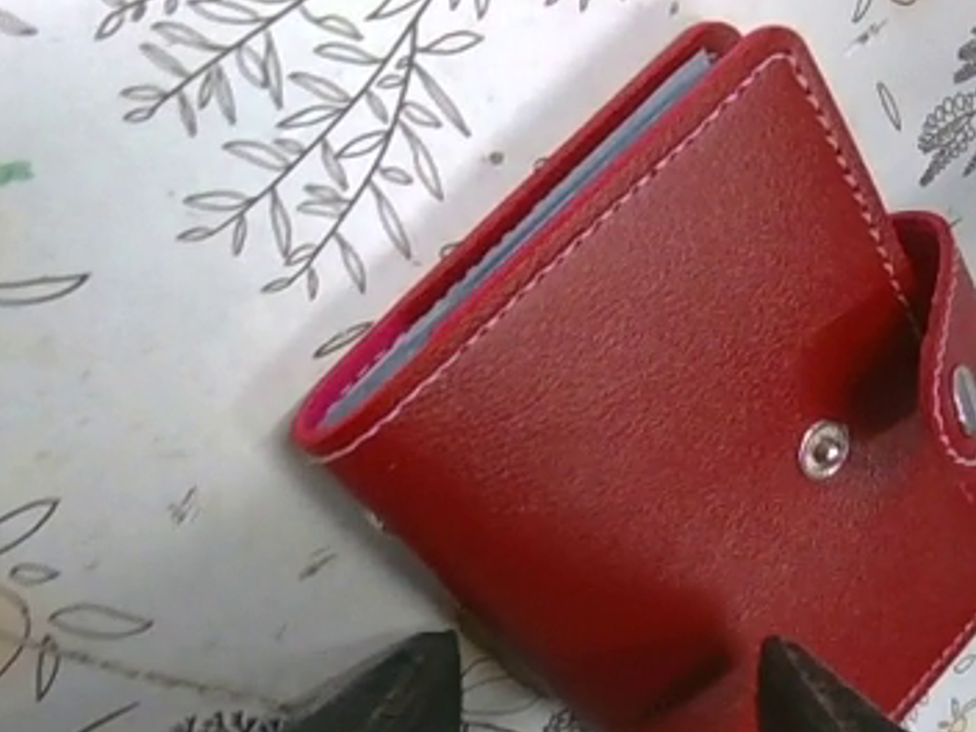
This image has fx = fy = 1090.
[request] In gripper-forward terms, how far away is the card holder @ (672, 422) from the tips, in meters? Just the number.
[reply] 0.017
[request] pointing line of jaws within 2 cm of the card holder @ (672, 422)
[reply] no
